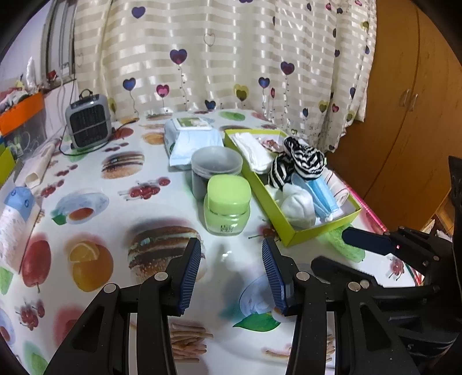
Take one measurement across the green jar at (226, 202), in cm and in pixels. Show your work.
Real size ~ 7.0 cm
Edge pixels: (224, 234), (229, 174)
Size in pixels = sqrt((229 - 224)**2 + (234 - 174)**2) = 60 px
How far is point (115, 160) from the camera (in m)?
0.311
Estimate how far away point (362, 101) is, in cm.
67.7
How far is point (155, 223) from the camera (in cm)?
21.7
